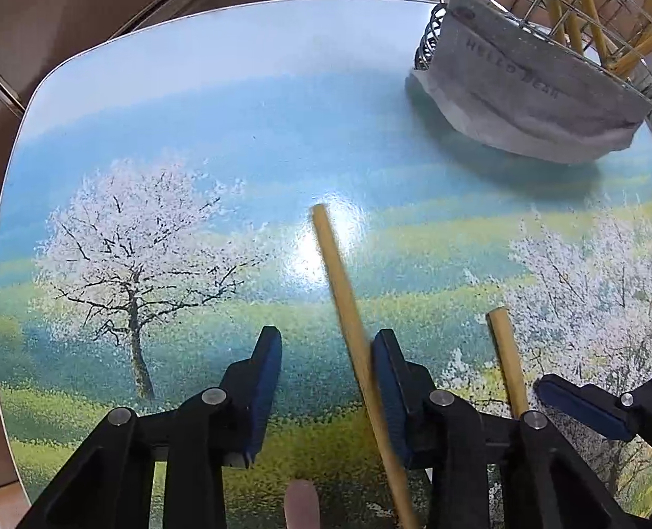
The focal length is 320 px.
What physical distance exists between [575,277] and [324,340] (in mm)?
145

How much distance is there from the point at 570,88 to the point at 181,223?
18.7 cm

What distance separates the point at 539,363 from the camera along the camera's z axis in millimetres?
132

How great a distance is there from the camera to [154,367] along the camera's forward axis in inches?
4.80

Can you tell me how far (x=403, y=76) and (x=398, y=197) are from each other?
3.31 inches

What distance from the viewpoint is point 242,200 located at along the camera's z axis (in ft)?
0.464

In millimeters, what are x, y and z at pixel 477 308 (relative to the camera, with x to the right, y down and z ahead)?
(70, 21, 137)

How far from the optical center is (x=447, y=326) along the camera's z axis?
13.4 centimetres

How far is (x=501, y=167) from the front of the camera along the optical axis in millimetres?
155

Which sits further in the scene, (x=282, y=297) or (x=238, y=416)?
(x=282, y=297)

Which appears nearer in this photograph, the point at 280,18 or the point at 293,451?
the point at 293,451

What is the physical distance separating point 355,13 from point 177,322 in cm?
22.9

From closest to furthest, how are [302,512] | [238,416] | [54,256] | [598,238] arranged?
[238,416], [302,512], [54,256], [598,238]

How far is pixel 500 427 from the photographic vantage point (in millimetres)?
70

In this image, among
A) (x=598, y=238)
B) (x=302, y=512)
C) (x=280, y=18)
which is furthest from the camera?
(x=280, y=18)

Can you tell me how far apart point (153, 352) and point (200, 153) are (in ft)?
0.322

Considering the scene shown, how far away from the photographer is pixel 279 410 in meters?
0.122

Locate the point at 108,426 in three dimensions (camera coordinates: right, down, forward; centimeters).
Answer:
(-5.7, 4.3, 6.3)

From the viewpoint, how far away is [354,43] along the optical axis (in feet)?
0.557

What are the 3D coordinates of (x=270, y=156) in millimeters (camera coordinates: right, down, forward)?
(-27, -52, 147)

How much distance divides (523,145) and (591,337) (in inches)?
4.60

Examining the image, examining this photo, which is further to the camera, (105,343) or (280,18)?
(280,18)

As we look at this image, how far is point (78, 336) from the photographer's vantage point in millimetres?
121
